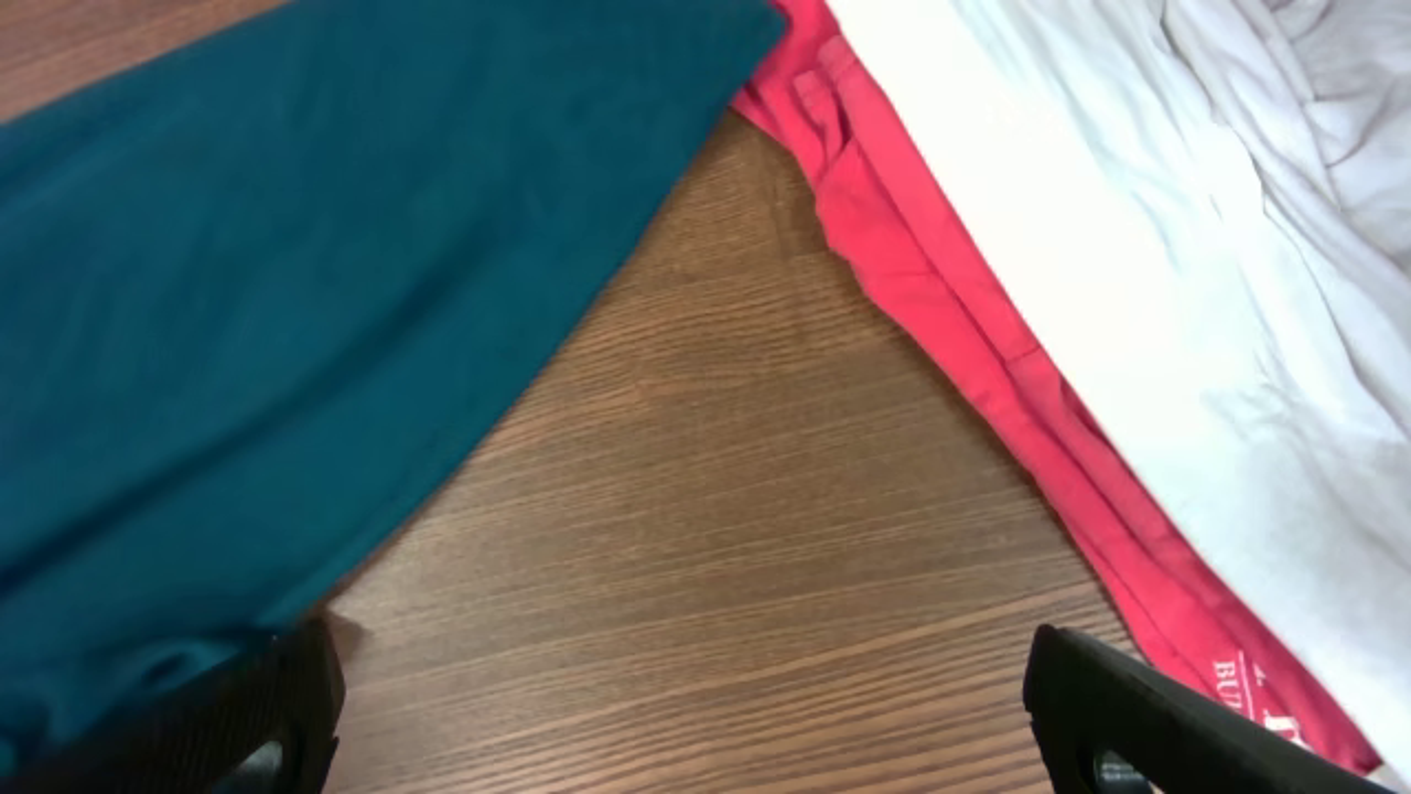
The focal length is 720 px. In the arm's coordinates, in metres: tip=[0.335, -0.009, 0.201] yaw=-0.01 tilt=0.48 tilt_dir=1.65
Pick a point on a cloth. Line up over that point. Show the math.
Cloth: pixel (1218, 316)
Spot straight below the gripper: (723, 503)
Offset right in the picture ≈ 0.186 m
Offset up in the picture ≈ 0.075 m
Picture right, in the arm's axes = (cos(yaw), sin(yaw)) = (cos(-0.01), sin(-0.01)) = (1.000, -0.010)
Picture up, in the arm's axes = (-sin(yaw), cos(yaw)) = (0.010, 1.000)
Move = offset right × picture right + offset up × picture up = 0.186 × (1.000, -0.010) + 0.075 × (0.010, 1.000) = (0.187, 0.073) m
Target = tip + move = (0.335, -0.009) + (0.187, 0.073) = (0.522, 0.064) m
Length of the move = √(0.187² + 0.073²) = 0.201 m
Lined up before moving (within 0.02 m)? 0.201 ≥ 0.02, so no
